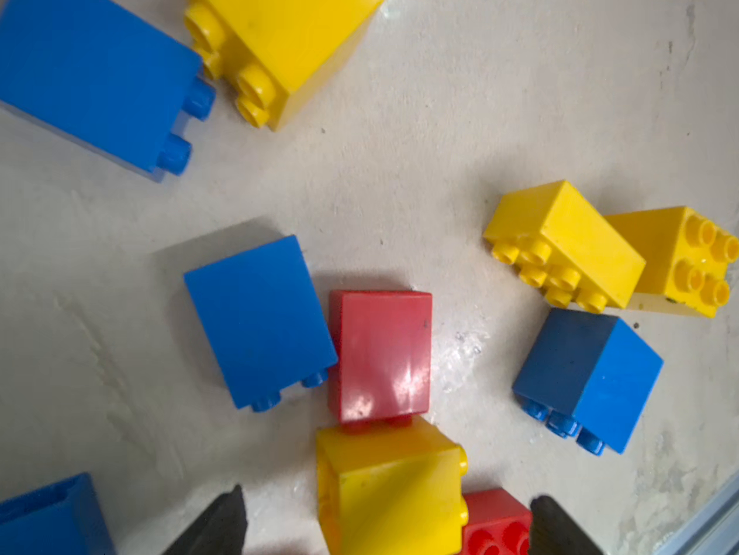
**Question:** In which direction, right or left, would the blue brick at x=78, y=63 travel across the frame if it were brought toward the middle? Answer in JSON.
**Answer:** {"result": "right"}

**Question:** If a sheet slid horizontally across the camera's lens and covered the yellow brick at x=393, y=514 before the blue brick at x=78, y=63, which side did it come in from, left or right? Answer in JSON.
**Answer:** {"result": "right"}

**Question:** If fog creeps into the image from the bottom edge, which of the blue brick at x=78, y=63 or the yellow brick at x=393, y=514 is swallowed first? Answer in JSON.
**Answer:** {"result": "the yellow brick"}

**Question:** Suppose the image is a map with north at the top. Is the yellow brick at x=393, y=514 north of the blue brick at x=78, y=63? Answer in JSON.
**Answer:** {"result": "no"}

